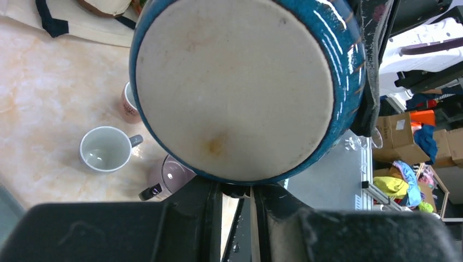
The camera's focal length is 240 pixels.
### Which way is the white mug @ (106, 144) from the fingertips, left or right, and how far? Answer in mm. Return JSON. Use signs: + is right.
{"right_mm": -206}

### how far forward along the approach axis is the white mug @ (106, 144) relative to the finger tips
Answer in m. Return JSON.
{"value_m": 0.143}

